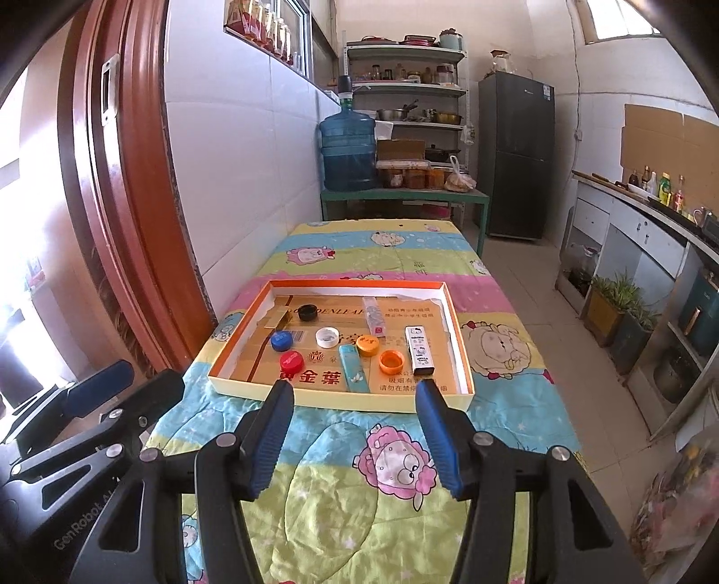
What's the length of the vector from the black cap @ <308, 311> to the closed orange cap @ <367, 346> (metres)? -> around 0.131 m
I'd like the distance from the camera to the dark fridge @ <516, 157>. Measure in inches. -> around 65.7 in
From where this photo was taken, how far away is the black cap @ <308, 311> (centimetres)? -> around 43.2 cm
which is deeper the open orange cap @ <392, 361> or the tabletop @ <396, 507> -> the open orange cap
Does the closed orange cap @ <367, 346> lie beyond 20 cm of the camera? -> yes
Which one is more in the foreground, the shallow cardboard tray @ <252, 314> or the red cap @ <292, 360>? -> the red cap
